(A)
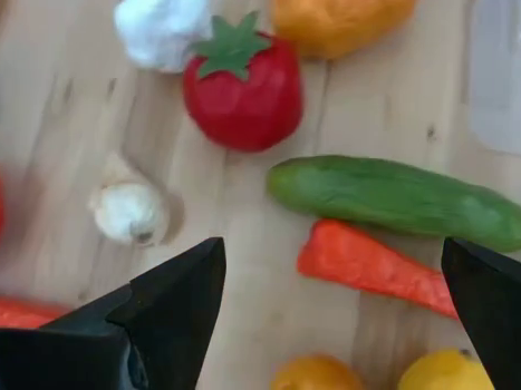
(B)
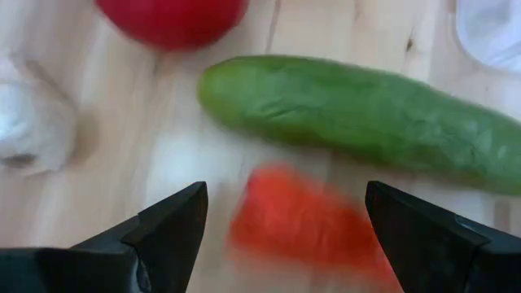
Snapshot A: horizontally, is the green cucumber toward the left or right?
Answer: right
